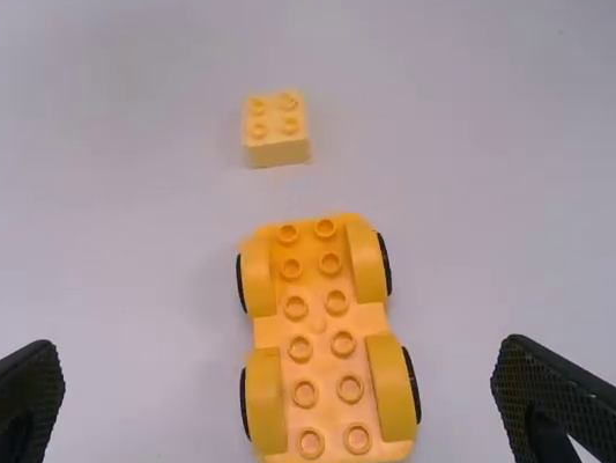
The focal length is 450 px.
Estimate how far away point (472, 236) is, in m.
0.203
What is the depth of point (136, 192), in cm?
24.7
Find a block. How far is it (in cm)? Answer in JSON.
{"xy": [277, 130], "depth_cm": 22.9}
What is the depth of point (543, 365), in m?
0.078
